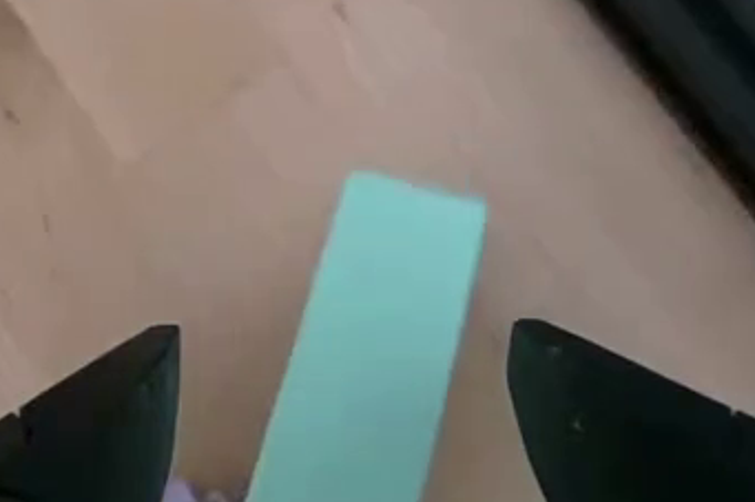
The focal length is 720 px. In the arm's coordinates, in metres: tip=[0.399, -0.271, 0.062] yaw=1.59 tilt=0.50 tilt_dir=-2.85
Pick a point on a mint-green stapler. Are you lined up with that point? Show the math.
Mint-green stapler: at (362, 403)
Where the gripper would land: (349, 344)
Offset right in the picture ≈ 0.002 m
Offset up in the picture ≈ -0.010 m
Picture right, in the arm's axes = (cos(yaw), sin(yaw)) = (cos(1.59), sin(1.59)) = (-0.019, 1.000)
Picture up, in the arm's axes = (-sin(yaw), cos(yaw)) = (-1.000, -0.019)
Move = offset right × picture right + offset up × picture up = 0.002 × (-0.019, 1.000) + (-0.010) × (-1.000, -0.019) = (0.010, 0.002) m
New position = tip + move = (0.399, -0.271) + (0.010, 0.002) = (0.409, -0.269) m
Length of the move = √(0.010² + 0.002²) = 0.010 m
Lined up (within 0.02 m)? 0.010 < 0.02, so yes
